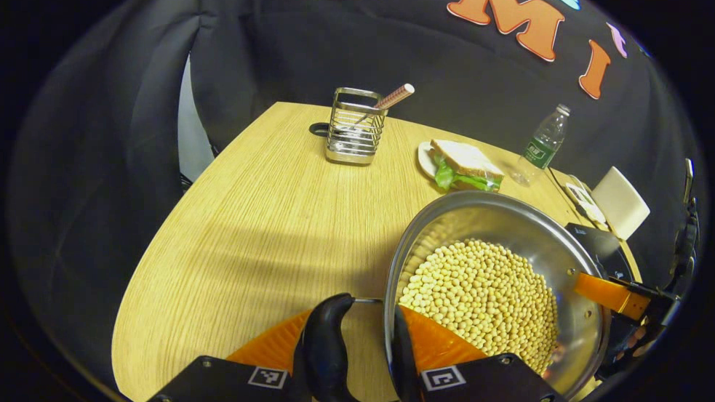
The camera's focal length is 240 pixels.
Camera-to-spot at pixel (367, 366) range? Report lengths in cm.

13.6 centimeters

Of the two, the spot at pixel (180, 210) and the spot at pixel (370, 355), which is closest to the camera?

the spot at pixel (370, 355)

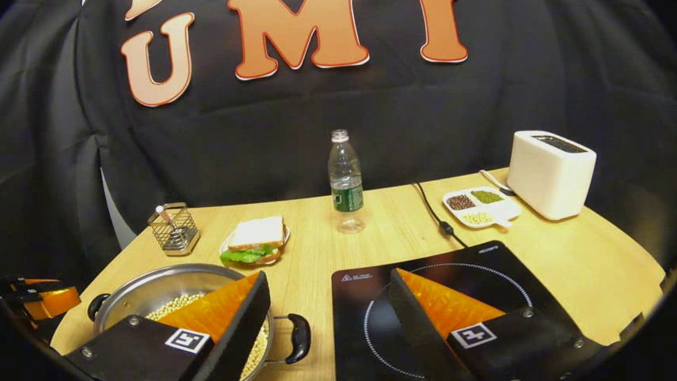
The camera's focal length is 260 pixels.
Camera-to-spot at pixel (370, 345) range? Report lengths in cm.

22.0 centimeters

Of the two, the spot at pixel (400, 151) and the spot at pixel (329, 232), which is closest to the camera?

the spot at pixel (329, 232)

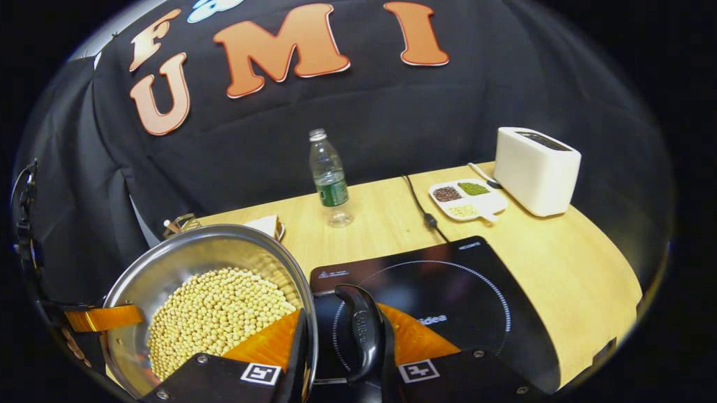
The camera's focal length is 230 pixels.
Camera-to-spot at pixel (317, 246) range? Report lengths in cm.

43.7 centimeters

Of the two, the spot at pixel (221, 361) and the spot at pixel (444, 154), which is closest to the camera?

the spot at pixel (221, 361)

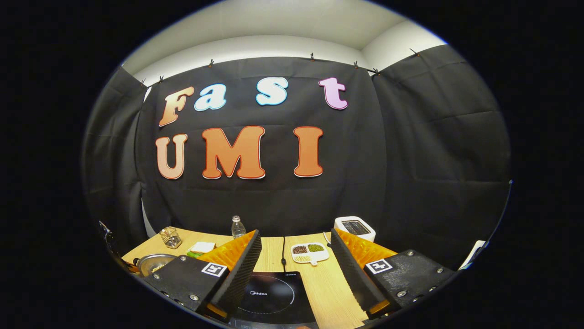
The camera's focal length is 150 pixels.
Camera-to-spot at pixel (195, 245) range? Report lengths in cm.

50.2 centimeters

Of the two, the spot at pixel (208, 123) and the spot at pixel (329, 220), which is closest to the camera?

the spot at pixel (208, 123)

